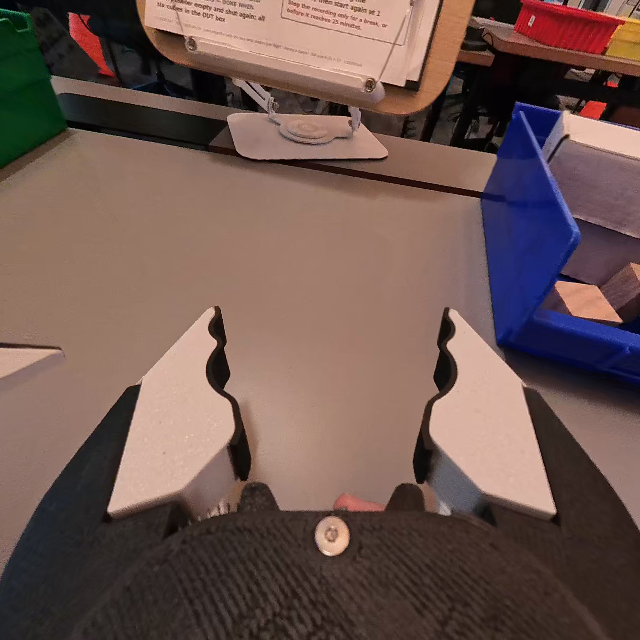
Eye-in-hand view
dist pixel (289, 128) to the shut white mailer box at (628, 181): 0.41 m.
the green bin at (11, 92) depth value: 0.33 m.
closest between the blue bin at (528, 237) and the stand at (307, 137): The blue bin.
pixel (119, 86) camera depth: 2.51 m.
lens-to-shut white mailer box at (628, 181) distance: 0.23 m.
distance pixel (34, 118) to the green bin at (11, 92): 0.03 m.
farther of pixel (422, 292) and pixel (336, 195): Pixel (336, 195).
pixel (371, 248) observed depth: 0.30 m.
